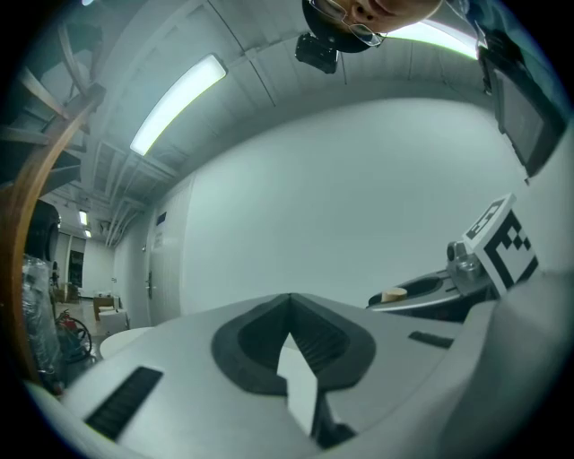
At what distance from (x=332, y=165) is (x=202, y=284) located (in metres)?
0.823

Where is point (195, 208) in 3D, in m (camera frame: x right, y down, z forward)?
(-0.579, -0.132, 0.750)

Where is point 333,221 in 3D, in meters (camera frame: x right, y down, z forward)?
(0.155, -0.026, 0.453)

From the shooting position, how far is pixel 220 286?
0.553m

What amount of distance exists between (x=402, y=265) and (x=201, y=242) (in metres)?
0.886

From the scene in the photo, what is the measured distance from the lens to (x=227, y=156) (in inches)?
30.11

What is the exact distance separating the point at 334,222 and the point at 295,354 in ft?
1.570

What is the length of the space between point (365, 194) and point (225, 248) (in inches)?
24.43

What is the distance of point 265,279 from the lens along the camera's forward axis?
49.0 centimetres

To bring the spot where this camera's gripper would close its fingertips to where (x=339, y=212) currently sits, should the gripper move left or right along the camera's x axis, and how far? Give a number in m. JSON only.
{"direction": "right", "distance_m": 0.171}

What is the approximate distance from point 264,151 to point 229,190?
27.6cm

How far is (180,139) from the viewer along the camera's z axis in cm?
83.5

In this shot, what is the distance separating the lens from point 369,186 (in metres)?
0.434

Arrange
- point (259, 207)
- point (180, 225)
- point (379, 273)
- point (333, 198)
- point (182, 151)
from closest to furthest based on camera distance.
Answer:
point (379, 273) → point (333, 198) → point (259, 207) → point (180, 225) → point (182, 151)

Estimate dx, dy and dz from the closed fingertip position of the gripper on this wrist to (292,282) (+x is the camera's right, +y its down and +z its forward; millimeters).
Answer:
(8, 133, 341)

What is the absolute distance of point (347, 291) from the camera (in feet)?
1.260

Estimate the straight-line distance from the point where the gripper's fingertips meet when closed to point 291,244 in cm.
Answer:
37.5

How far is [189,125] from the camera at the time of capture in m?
0.756

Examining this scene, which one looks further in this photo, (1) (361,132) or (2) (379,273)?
(1) (361,132)

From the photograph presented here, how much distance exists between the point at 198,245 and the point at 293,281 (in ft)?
1.844

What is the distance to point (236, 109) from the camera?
29.36 inches

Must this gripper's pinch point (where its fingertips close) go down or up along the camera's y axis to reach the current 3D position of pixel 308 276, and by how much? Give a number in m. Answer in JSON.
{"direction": "down", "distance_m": 0.106}

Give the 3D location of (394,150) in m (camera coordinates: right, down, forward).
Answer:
(0.437, -0.328, 0.427)

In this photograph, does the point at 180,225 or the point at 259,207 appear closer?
the point at 259,207

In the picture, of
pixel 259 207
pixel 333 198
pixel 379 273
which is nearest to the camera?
pixel 379 273

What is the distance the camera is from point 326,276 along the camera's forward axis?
419mm

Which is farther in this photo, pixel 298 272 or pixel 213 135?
pixel 213 135
